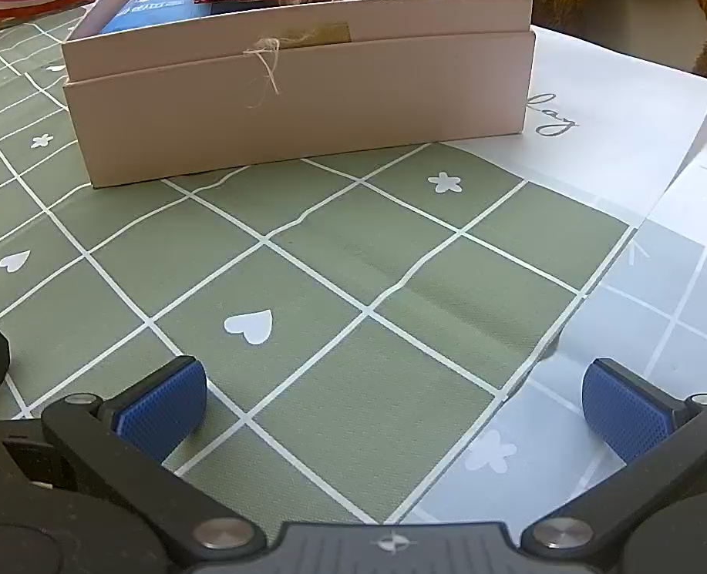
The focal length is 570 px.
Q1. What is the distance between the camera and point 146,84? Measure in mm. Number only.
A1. 206

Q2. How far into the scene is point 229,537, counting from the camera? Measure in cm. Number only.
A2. 5.9

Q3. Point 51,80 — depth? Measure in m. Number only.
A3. 0.335

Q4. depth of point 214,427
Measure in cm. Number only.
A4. 15.0

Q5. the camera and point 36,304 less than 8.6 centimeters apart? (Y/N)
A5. N.

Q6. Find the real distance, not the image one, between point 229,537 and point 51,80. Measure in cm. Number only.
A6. 37.4

